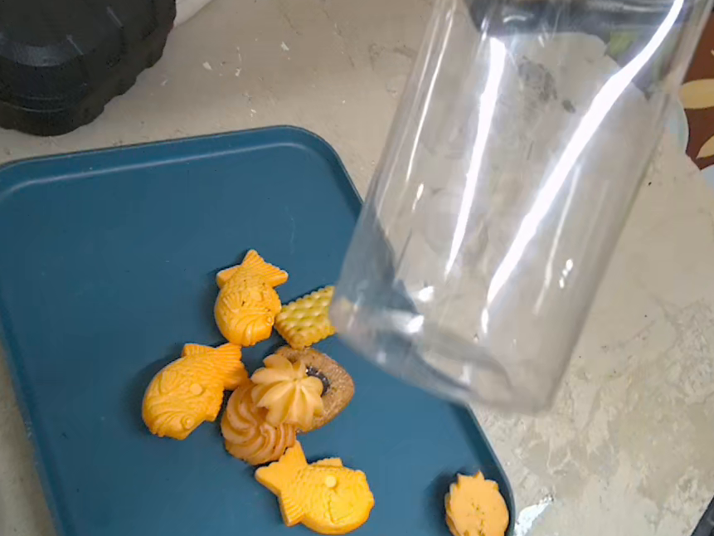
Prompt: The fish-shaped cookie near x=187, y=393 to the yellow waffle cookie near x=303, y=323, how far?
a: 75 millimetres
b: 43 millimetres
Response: a

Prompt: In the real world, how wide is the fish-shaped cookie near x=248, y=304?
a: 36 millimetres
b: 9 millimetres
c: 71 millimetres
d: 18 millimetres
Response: a

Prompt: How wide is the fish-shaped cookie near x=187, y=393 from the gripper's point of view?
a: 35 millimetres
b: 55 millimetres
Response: a

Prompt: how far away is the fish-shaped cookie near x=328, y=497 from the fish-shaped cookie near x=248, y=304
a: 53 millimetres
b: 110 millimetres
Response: b

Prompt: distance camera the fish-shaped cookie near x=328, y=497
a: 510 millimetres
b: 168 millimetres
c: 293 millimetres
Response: c

